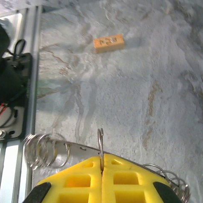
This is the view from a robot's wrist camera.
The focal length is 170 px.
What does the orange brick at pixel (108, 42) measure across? 0.031m.
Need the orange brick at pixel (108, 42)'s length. 0.062m.
